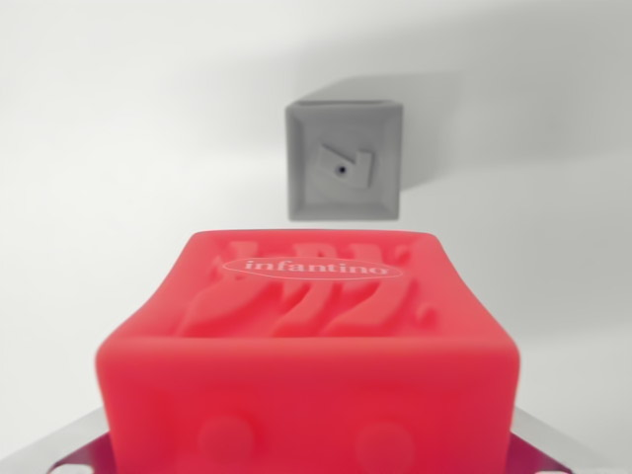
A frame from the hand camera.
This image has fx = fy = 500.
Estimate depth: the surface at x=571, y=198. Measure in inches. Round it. 12
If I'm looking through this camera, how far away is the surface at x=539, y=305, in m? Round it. 0.31
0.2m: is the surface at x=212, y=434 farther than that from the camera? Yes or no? No
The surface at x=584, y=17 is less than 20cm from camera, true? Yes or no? No
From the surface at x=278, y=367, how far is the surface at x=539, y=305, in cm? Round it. 28
